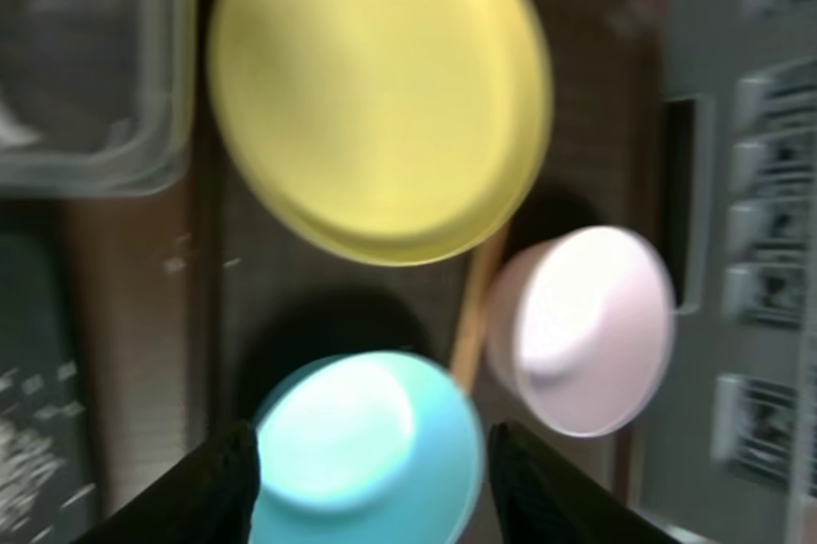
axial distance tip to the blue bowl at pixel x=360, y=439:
5.1 inches
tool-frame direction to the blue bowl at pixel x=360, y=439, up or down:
down
